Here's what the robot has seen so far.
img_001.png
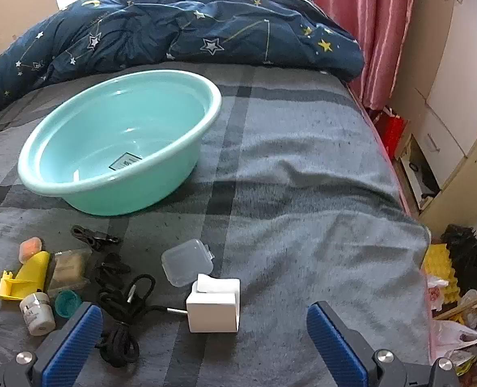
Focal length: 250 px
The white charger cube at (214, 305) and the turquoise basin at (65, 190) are 161 mm apart.
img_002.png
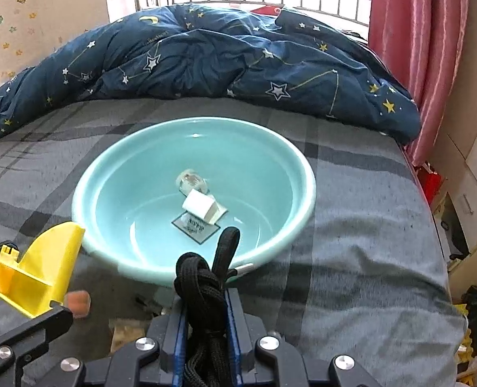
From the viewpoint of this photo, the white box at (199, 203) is 316 mm away.
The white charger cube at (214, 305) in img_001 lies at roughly 173 mm from the camera.
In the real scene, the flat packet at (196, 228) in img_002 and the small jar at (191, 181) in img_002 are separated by 70 mm, point to point.
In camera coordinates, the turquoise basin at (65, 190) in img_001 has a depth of 179 mm.
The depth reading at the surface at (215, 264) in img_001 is 235 mm.
